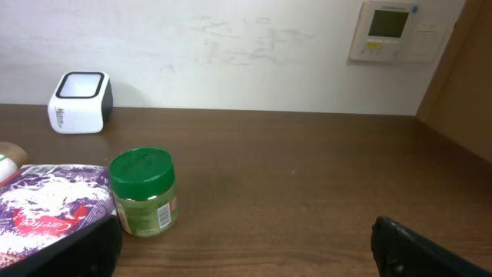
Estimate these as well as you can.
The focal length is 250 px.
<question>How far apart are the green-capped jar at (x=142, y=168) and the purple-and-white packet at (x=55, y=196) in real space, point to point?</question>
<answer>around 8.7 cm</answer>
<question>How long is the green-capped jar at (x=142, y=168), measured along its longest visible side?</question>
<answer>around 10.0 cm</answer>
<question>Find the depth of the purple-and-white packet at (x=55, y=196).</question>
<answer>around 24.9 cm</answer>
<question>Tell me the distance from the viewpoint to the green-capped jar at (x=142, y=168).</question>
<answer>around 26.5 cm</answer>
